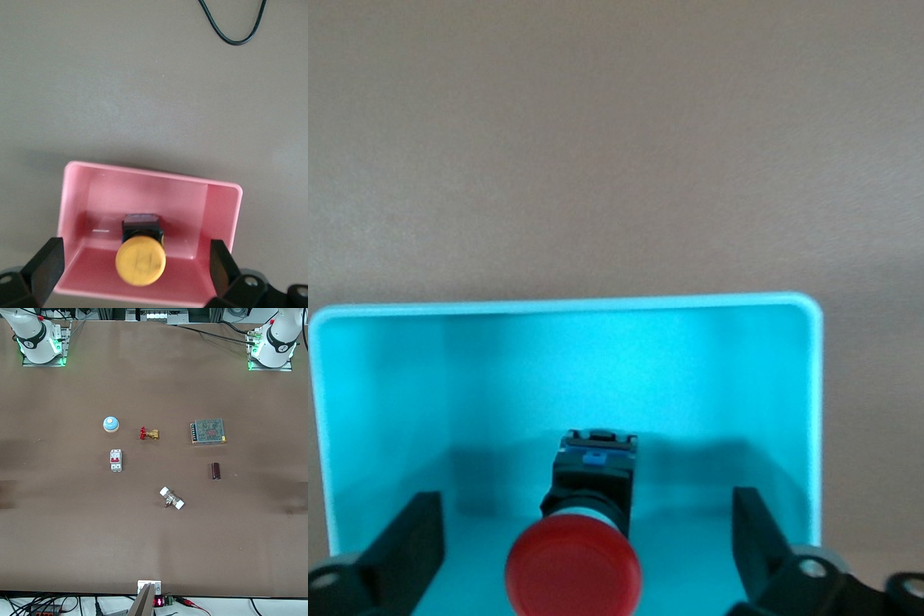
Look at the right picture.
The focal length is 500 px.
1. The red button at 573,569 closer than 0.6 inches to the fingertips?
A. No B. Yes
A.
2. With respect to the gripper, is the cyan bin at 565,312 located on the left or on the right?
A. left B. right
A.
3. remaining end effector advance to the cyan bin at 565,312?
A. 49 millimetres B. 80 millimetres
A.
